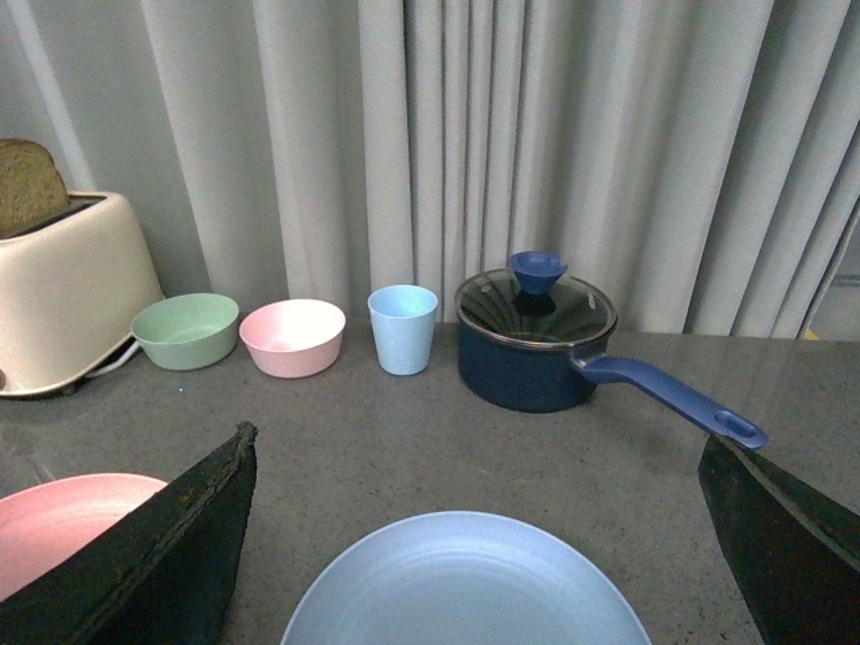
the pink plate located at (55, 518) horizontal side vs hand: left
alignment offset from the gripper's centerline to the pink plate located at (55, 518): left by 292 millimeters / down by 254 millimeters
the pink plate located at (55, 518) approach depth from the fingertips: 198 millimeters
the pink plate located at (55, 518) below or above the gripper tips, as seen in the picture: below
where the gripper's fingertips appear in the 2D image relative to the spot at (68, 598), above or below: above
